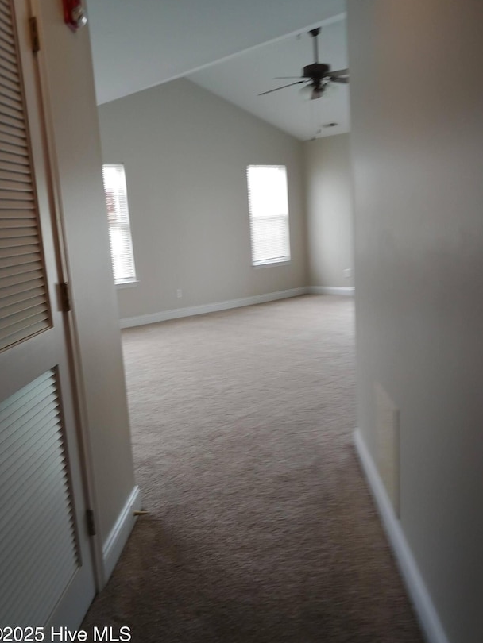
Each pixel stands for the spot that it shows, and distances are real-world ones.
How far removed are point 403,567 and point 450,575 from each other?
50 cm

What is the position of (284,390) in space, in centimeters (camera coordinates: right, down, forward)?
(33, 54, 395)

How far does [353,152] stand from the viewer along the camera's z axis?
2.49 metres

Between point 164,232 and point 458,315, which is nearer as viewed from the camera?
point 458,315

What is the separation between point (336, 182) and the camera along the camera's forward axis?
26.1ft

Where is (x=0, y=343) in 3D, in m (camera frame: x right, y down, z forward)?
(-0.60, 0.05, 1.26)

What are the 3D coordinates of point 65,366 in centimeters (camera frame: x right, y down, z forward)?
(-57, 15, 165)

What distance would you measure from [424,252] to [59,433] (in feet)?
4.08

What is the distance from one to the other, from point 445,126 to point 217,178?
6.43 m

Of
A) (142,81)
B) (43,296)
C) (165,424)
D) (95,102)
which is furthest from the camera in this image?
(142,81)

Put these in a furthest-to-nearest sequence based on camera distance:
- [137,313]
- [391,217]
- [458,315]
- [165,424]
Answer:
[137,313] → [165,424] → [391,217] → [458,315]

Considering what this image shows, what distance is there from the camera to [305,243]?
8633 mm

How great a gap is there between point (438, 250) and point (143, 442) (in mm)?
2327

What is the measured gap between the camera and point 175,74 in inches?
165

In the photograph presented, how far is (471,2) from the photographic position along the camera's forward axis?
103 cm

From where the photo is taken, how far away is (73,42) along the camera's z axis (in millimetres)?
1878

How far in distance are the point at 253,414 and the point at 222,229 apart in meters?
4.54

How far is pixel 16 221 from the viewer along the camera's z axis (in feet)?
4.56

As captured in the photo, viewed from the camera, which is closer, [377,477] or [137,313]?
[377,477]

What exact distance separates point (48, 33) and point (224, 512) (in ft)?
6.51

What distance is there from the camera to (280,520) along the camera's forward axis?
2.21 metres

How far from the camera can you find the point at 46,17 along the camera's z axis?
162 cm

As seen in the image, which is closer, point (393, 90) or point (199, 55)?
point (393, 90)
